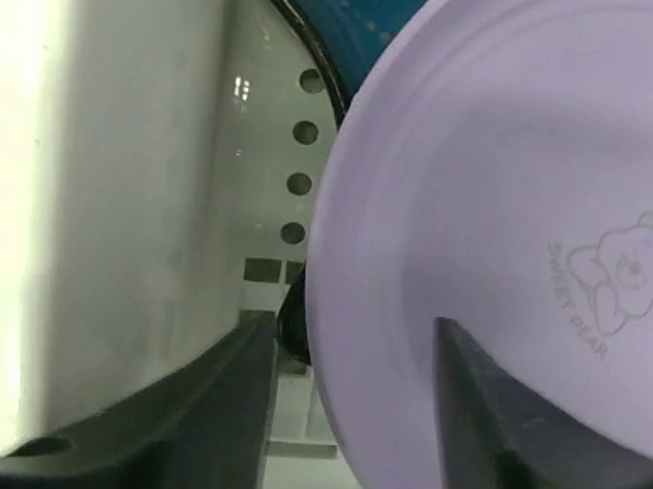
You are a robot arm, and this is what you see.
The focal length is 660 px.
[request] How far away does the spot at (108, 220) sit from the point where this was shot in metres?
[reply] about 0.132m
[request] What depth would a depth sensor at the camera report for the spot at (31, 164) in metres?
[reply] about 0.102m
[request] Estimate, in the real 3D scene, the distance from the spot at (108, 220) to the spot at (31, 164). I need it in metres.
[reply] about 0.031m
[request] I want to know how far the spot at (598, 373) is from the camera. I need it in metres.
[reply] about 0.200m
